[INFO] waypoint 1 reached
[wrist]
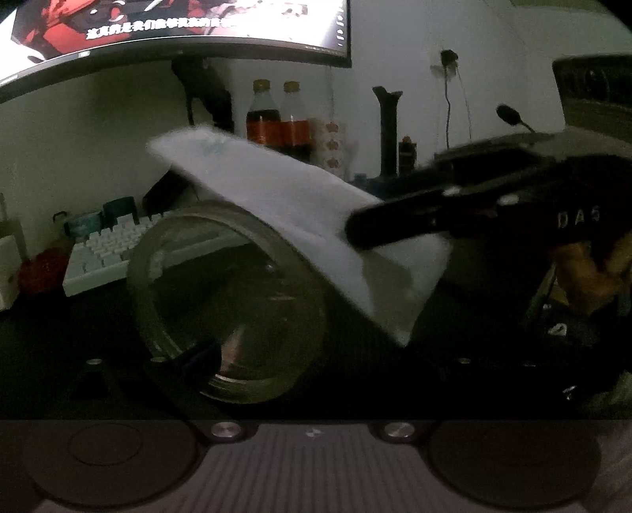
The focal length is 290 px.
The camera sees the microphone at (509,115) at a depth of 33.5 cm.
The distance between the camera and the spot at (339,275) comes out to 13.5 cm.
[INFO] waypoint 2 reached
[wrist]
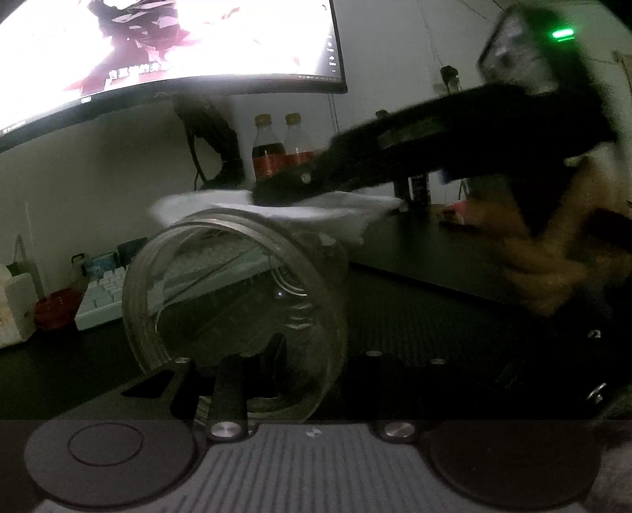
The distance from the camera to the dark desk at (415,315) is 20.8 cm.
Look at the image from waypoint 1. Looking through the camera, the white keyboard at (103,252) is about 27.2 cm away.
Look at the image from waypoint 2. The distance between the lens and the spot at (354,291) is 27.2 cm.
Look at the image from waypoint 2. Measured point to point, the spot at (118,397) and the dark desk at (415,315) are 19.2 cm apart.
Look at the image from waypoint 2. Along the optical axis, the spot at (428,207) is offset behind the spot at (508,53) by 62.7 cm.
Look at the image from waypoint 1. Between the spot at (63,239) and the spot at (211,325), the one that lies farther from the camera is the spot at (63,239).
